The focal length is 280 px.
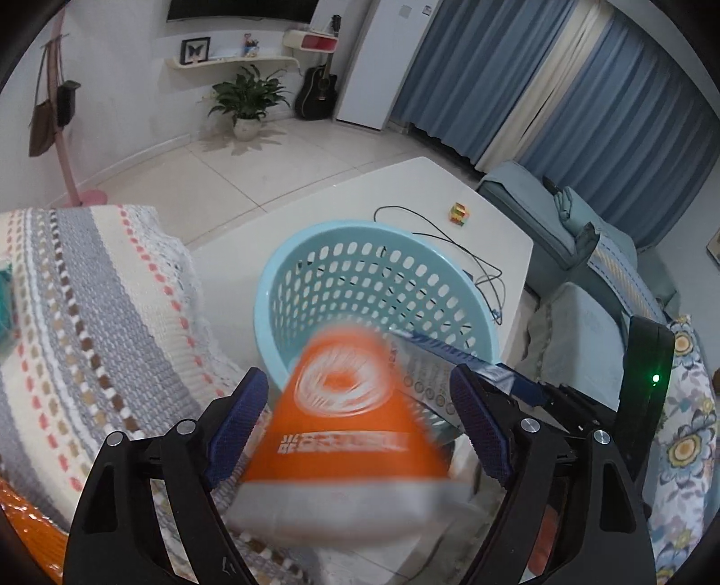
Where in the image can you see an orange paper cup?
(347, 433)

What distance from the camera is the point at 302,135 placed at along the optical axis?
180.0 cm

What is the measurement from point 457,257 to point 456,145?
1.991m

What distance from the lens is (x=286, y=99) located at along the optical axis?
177.4 centimetres

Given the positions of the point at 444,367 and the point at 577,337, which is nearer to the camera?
the point at 444,367

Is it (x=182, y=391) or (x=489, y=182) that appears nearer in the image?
(x=182, y=391)

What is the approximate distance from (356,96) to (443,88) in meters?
0.806

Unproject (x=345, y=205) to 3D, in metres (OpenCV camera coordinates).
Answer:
(-0.042, -0.267, 0.773)

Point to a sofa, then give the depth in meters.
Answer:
[585,316], 0.901 meters

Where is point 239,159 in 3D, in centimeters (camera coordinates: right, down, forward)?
(-73.3, -83.8, 141.1)

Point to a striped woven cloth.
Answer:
(90, 292)

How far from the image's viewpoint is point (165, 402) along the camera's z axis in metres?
0.097

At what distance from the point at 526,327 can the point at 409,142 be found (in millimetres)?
1990

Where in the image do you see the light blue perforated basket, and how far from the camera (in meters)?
[343, 224], 0.325 meters

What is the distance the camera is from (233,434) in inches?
2.95

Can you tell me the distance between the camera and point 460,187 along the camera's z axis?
44.16 inches

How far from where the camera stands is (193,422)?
6.8 centimetres

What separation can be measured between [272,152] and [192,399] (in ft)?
5.957

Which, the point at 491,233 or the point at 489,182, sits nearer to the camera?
the point at 491,233

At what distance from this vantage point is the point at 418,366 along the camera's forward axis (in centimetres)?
17.2

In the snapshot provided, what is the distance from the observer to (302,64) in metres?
1.574
